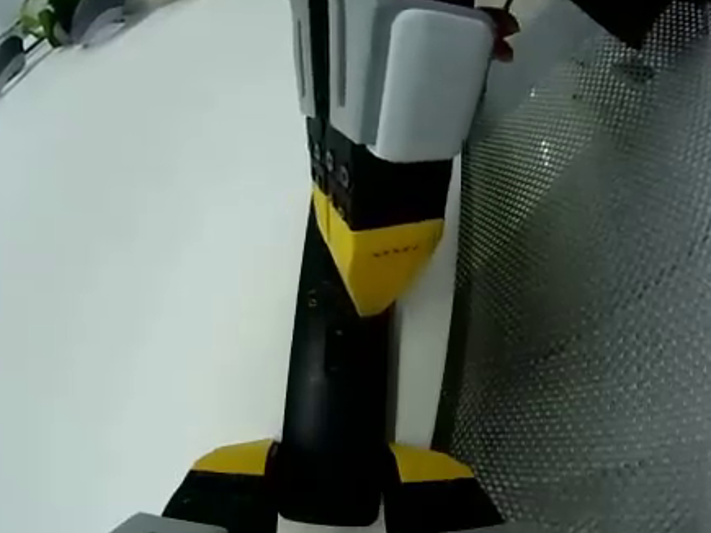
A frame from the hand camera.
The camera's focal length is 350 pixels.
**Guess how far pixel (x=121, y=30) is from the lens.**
31.7 cm.

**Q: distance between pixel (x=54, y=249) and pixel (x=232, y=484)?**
19.2 cm.

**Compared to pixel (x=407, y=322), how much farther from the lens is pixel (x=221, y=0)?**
18.7 cm.

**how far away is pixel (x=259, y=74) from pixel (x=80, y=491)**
29.6 cm.

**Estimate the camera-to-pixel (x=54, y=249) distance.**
15.5 cm.

